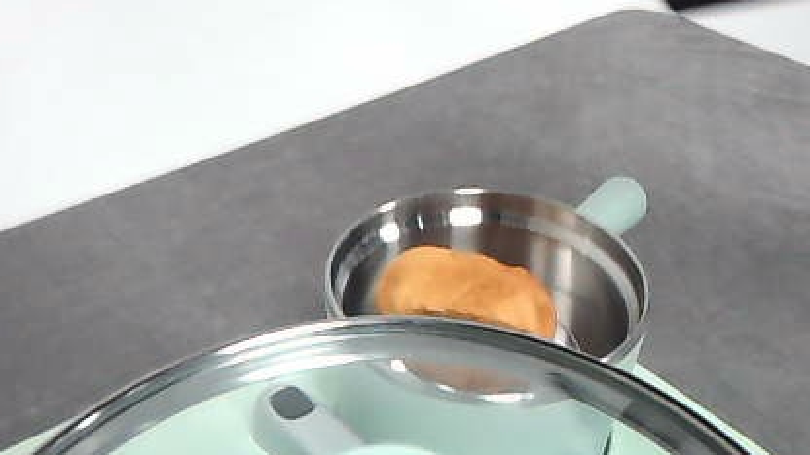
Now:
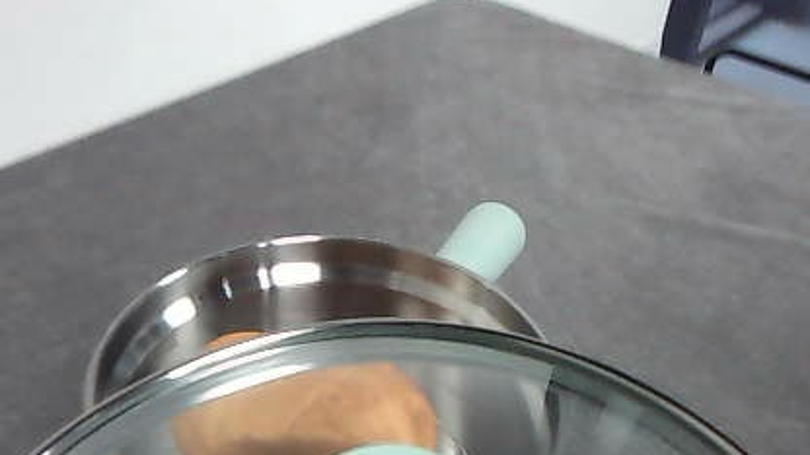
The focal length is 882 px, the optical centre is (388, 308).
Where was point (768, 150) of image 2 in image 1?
out of view
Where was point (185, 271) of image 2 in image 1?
[395, 204]
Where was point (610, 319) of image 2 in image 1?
[729, 289]
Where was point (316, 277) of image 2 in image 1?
[478, 220]
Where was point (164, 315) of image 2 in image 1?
[379, 232]
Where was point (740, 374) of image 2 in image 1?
out of view
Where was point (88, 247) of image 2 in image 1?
[311, 206]
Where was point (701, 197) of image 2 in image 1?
out of view
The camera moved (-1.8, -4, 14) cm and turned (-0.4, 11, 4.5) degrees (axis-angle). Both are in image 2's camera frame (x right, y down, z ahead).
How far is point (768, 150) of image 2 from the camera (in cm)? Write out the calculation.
Same point in image 1: out of view, so can't triangulate
Depth ≈ 72.7 cm
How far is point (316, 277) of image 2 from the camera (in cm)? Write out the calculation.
Same point in image 1: (478, 220)
Lens distortion: small
Without the rotation = (478, 220) rotated by (0.4, -11, -4.5) degrees = (301, 214)
Parallax in y = 214 - 277 = -63 px
Pixels from centre = 214 - 308 = -94 px
Depth = (focal length × move down - pixels from centre × move ahead) / parallax = (882 × (-4) - (-94) × 14) / (-63) = (-3528 - (-1316)) / (-63) = -2212 / (-63) = 35.1 cm
